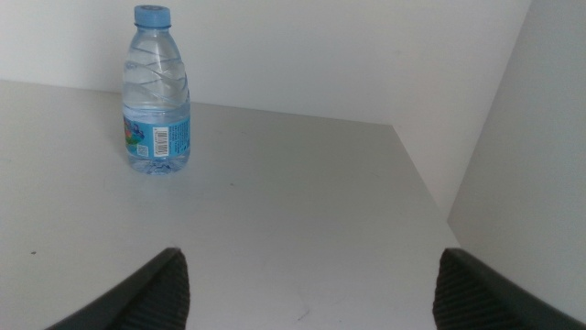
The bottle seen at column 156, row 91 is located 33.4 cm from the end effector's fingertips.
